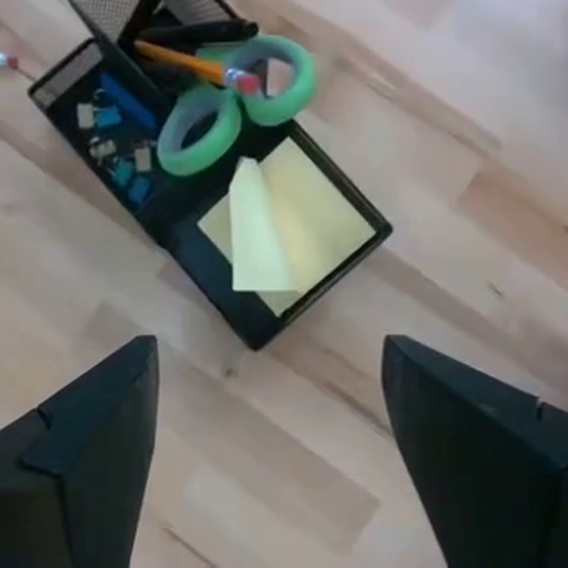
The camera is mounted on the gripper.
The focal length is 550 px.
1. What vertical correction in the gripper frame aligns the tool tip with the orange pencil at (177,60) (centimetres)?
up 5.6cm
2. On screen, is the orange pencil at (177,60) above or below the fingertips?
above
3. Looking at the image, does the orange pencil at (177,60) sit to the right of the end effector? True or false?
false
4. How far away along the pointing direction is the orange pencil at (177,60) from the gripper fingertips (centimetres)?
around 18.0cm
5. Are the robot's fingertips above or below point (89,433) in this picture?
above
